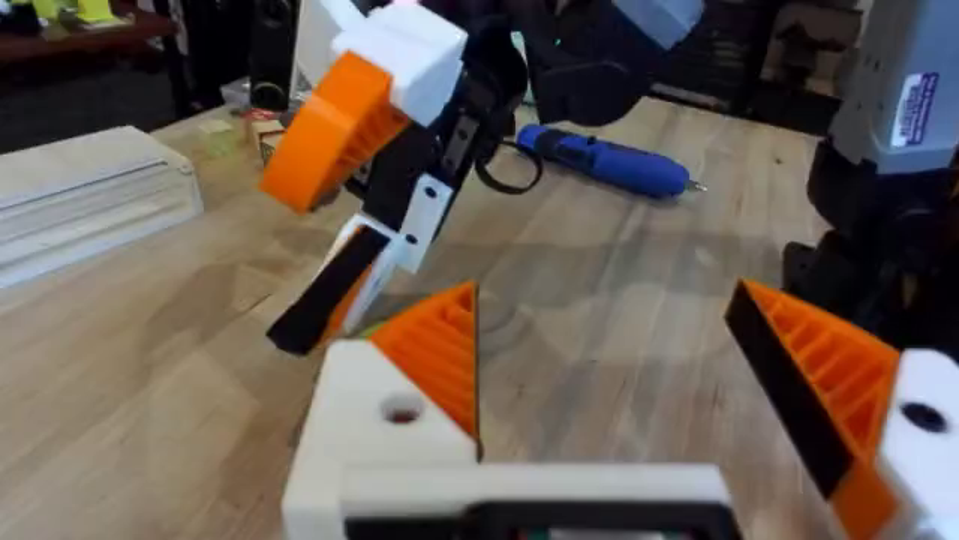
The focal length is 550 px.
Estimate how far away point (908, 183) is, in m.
0.345
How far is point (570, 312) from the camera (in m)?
0.447
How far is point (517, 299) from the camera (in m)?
0.454
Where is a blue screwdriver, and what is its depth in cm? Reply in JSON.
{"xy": [645, 173], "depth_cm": 60.2}
